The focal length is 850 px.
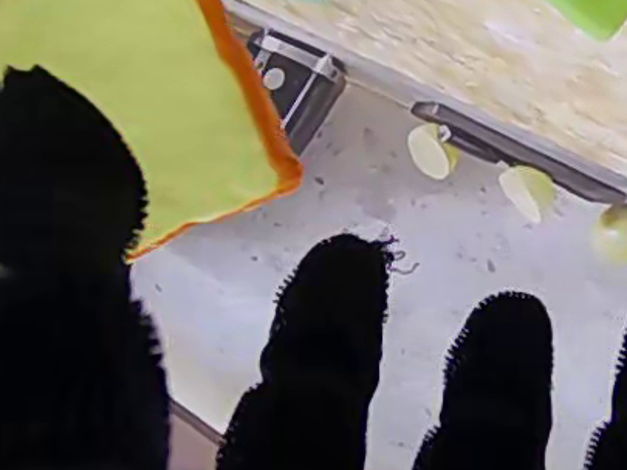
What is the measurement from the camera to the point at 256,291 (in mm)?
700

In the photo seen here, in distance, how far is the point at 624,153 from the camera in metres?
0.493

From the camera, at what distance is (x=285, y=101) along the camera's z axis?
0.722 meters

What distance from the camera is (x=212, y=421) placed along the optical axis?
69.7cm

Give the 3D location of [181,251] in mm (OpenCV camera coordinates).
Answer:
(-110, 13, 738)

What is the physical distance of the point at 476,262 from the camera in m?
0.633

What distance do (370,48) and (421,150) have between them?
91 mm

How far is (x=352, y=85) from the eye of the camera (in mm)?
694

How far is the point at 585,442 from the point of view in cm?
57.2

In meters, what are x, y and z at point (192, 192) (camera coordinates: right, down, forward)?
(-0.037, -0.014, 0.268)

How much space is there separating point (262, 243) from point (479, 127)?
0.205 metres

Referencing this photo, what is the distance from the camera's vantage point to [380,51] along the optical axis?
0.610m

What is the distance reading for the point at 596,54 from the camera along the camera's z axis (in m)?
0.374

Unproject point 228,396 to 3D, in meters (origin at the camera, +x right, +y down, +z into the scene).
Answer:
(-0.066, 0.129, 0.696)

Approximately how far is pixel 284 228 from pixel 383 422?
6.98 inches
